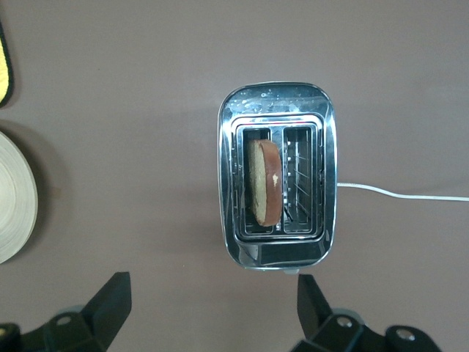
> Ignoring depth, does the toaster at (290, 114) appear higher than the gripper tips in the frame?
yes
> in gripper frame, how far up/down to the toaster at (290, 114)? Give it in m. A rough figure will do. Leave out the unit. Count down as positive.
-0.12
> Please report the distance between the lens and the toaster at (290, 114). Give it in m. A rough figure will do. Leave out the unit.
0.36
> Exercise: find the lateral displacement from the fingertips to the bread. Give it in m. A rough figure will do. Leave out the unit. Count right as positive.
0.05
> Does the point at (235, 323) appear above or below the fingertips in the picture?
below
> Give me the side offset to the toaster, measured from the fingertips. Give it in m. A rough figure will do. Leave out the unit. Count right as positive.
0.08
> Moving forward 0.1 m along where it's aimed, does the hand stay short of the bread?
yes
